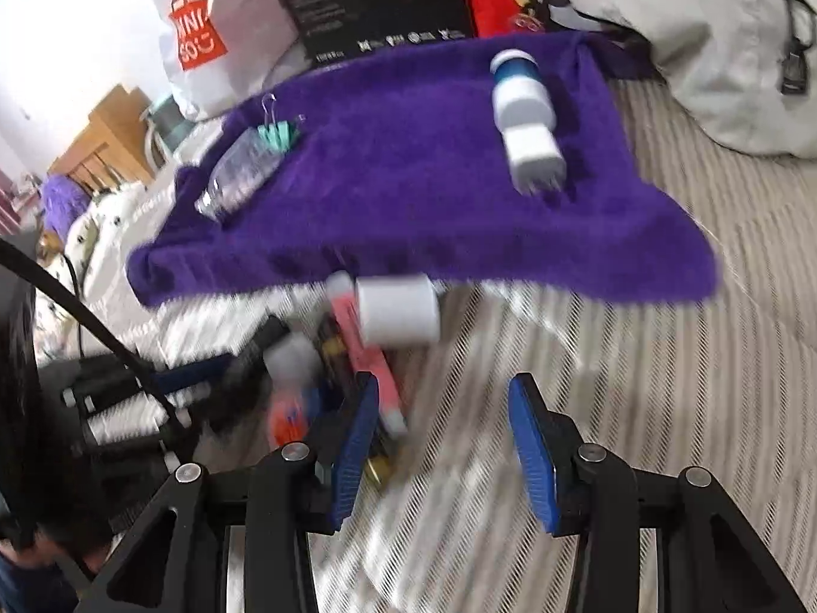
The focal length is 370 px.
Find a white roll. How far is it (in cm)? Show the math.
Position in the image: (398, 311)
Opposite edges: (358, 314), (438, 308)
Size in the image = √((438 - 358)² + (314 - 308)²) = 80 px
True size ≈ 3.3 cm
Depth = focal length · true size / size in the image = 370 · 3.3 / 80 = 15.3 cm
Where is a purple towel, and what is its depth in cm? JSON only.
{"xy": [394, 182], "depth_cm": 22.5}
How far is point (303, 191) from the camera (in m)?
0.246
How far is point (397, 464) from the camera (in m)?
0.143
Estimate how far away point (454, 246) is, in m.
0.157
